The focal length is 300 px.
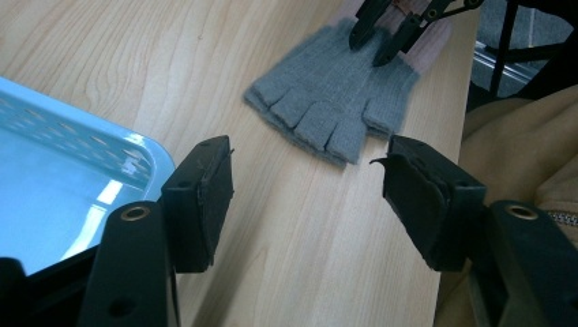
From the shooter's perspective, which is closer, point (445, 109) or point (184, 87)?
point (184, 87)

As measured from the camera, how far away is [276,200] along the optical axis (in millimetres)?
206

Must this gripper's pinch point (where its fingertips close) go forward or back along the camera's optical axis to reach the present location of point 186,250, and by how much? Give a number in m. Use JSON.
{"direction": "back", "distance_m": 0.028}

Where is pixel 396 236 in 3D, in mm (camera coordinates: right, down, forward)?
(77, 53, 213)

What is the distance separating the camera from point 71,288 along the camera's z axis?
2.51 inches

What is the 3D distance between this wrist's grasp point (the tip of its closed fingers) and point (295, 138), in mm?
114

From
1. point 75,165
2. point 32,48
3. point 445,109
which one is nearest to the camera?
point 75,165

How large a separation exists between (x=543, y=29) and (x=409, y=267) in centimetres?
154.3

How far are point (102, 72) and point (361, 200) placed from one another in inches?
8.32

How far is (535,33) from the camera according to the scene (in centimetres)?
120.8

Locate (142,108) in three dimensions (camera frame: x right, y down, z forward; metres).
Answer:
(-0.105, -0.040, 0.211)

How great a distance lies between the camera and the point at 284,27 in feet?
0.84

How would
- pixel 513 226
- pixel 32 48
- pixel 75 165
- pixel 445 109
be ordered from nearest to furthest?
pixel 513 226 < pixel 75 165 < pixel 32 48 < pixel 445 109

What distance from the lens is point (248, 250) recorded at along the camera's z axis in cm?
19.3

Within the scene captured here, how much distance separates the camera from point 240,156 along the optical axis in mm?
212

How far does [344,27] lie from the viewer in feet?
0.85

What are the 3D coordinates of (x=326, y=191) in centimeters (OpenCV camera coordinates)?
(2.7, 2.0, 21.5)

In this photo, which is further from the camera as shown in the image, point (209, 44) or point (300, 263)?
point (209, 44)

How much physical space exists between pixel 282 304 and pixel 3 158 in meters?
0.20

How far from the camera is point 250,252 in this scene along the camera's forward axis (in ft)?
0.63

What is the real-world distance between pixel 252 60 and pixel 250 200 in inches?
4.53

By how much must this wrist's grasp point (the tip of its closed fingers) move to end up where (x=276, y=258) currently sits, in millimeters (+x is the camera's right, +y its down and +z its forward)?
(-13, 67, 87)

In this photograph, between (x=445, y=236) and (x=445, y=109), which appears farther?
(x=445, y=109)

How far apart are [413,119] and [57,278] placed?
0.25m

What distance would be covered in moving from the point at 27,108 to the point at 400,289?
23.1 cm

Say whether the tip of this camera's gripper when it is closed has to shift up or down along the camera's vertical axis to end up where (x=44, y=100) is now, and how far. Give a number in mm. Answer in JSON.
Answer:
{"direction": "up", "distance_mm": 21}

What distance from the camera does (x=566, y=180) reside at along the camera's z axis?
0.684ft
